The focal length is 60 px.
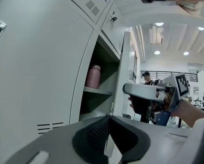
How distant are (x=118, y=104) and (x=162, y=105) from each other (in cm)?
12.4

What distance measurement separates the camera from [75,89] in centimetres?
17.5

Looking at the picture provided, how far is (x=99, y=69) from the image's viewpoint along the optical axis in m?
0.38

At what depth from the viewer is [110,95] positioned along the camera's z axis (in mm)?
453

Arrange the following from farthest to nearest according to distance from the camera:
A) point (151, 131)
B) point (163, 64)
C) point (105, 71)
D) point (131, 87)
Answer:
point (163, 64) → point (105, 71) → point (131, 87) → point (151, 131)

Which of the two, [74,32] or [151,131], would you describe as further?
[74,32]

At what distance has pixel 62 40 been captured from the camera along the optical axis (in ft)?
0.44

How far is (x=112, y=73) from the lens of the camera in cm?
48.8

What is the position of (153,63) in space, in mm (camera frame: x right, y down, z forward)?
(5013, -1881, 5005)

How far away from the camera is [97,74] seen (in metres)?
0.37

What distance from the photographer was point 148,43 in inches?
159.02

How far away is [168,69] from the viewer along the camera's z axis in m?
3.99

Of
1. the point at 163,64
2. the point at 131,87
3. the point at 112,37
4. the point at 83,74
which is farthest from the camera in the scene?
the point at 163,64

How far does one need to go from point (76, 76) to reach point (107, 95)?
339 mm

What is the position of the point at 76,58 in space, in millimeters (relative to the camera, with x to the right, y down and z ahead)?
(-72, -65, 172)

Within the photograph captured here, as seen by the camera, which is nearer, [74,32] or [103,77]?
[74,32]

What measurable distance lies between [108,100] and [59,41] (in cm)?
43.2

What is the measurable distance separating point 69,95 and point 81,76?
0.211ft

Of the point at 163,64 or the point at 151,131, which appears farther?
the point at 163,64

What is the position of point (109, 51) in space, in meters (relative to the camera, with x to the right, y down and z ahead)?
(0.037, -0.166, 0.332)

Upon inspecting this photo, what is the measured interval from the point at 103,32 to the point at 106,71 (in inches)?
12.12

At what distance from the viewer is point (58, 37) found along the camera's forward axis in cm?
12.5

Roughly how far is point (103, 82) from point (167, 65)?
7.27 m
